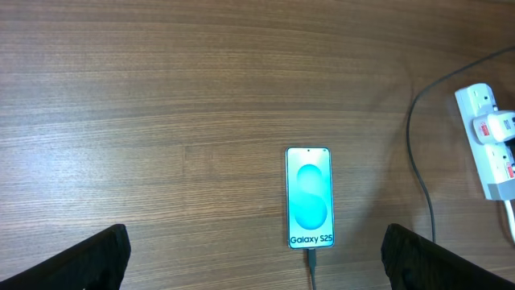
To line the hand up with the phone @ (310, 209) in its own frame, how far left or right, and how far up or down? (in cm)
You'd move 7.6 cm right and 18.0 cm down.
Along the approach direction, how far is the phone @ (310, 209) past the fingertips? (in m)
0.231 m in the pointing direction.
